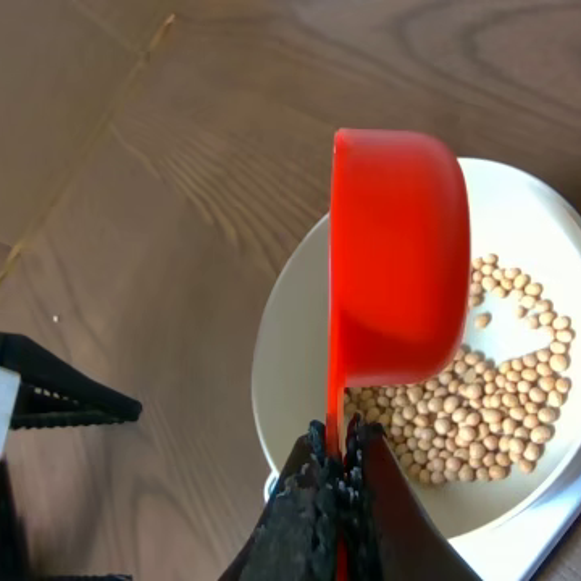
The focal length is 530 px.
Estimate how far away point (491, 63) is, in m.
0.385
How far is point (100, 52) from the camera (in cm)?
80.8
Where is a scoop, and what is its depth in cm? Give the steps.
Location: (401, 220)
Endpoints: (330, 292), (467, 295)
Apparent size = √((467 − 330)² + (295 − 292)²) = 137 px
Physical size ≈ 2.6 cm
Distance from the camera = focal length × physical size ÷ apparent size = 530 × 2.6 ÷ 137 = 10.1 cm
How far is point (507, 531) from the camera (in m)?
0.241
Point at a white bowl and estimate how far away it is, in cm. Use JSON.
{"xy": [530, 228], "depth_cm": 23.0}
